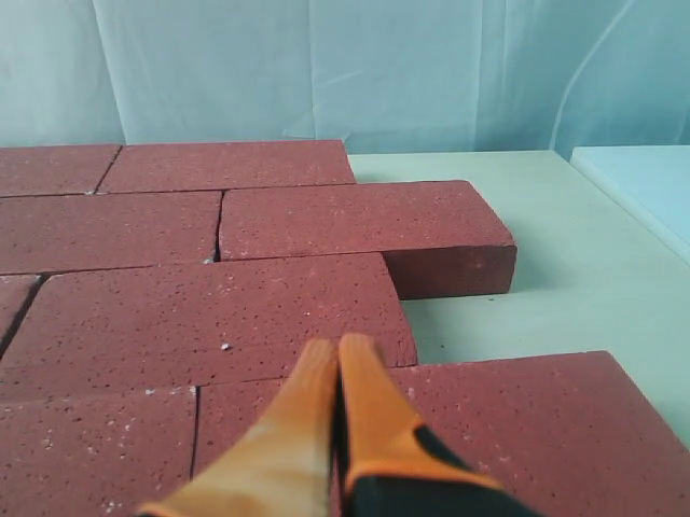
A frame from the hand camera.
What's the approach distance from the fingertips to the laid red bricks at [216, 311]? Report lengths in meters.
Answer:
0.204 meters
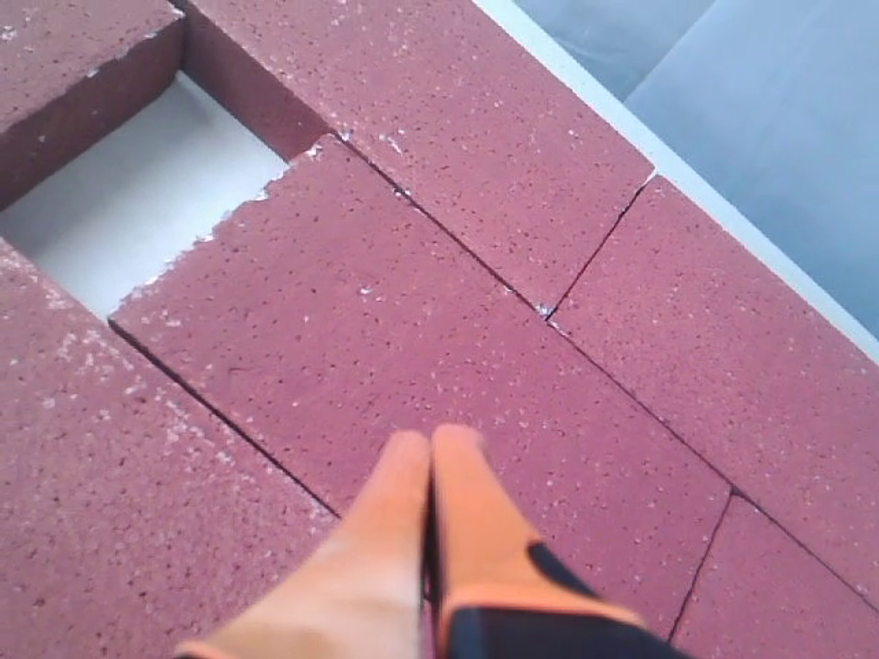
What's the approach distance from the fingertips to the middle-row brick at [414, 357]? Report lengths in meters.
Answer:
0.144 meters
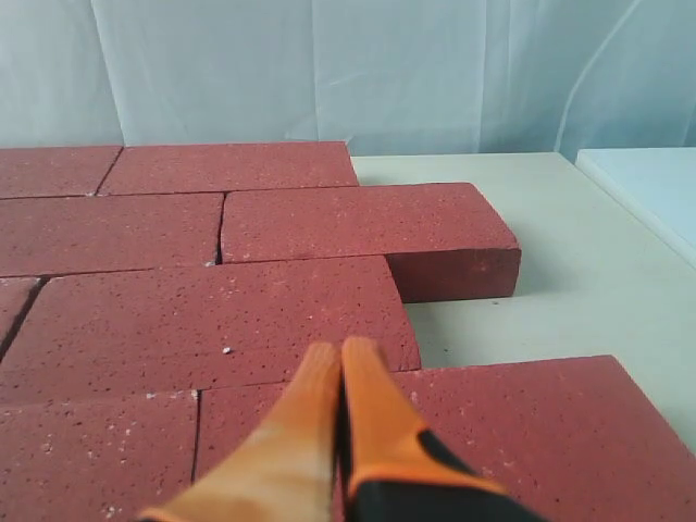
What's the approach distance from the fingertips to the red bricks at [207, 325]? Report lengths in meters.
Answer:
0.193 meters
